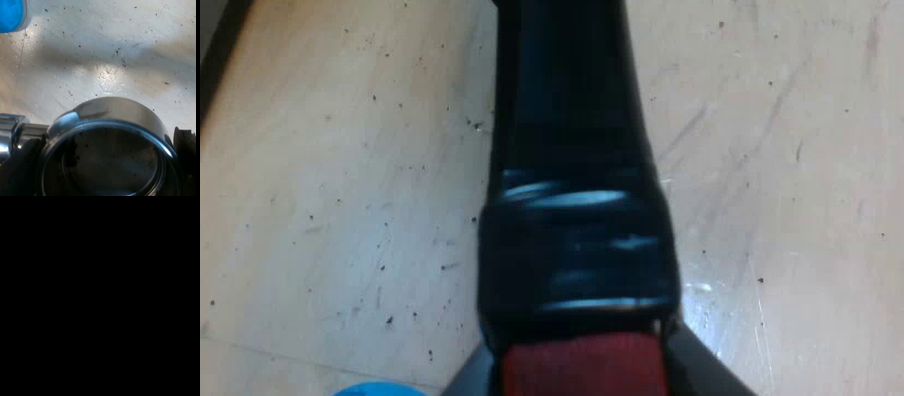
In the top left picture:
### What's the range from the camera to point (x=143, y=56)? No need to be exact.
0.22 metres

### What's the depth to point (x=81, y=184)? No need to be exact.
0.13 metres

### Kindly provide the distance between point (x=62, y=34) and point (x=81, y=184). No need to be exact.
0.15 metres

### depth from camera for point (x=147, y=103)
No need to be exact.
0.23 metres

### If I drew a straight line from point (x=147, y=103) to point (x=143, y=56), how long would it be? No need to be exact.
0.04 metres

### does point (x=94, y=85) sit further than 0.1 metres away from the lens
yes

### Range to point (x=8, y=8)? No need to be exact.
0.23 metres

### Tell me the distance from the viewpoint to point (x=62, y=34). No need to be exact.
0.24 metres

